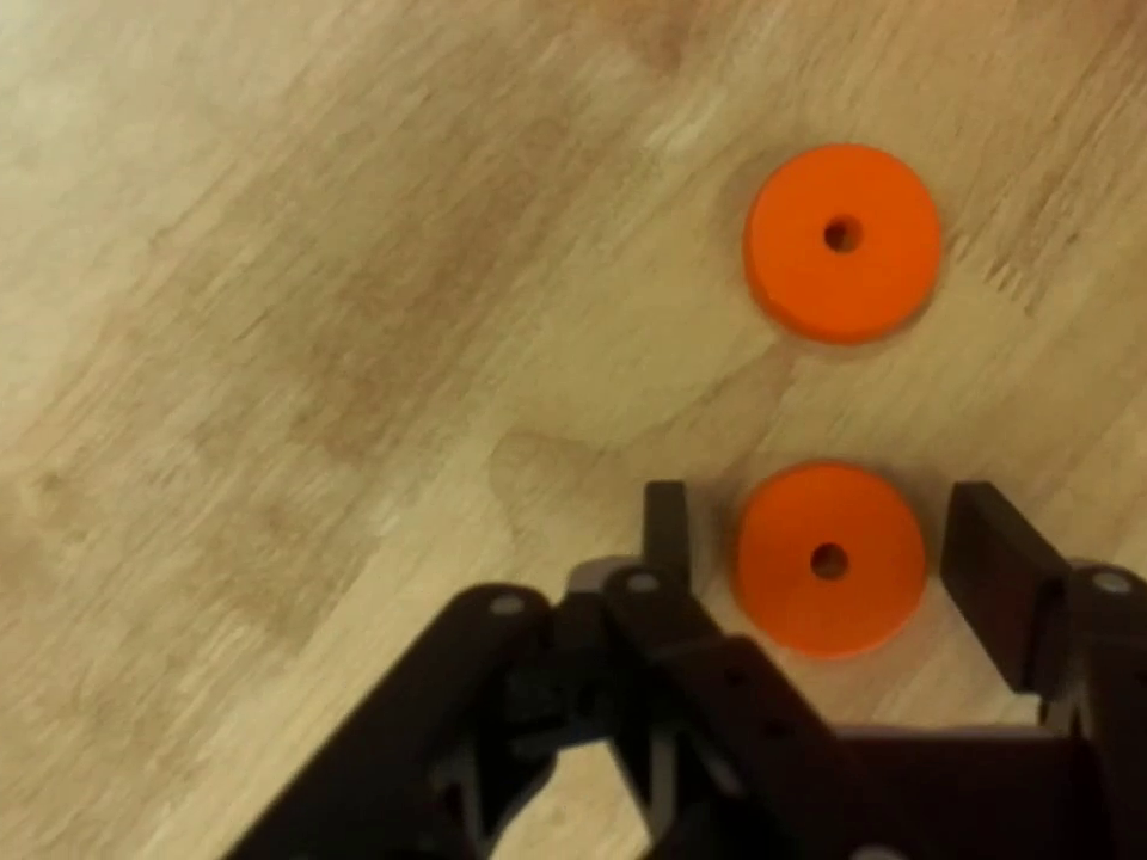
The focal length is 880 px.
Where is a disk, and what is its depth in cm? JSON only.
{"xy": [862, 567], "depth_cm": 16.1}
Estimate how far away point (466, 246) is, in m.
0.17
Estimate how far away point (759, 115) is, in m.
0.17
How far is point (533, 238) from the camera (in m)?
0.17
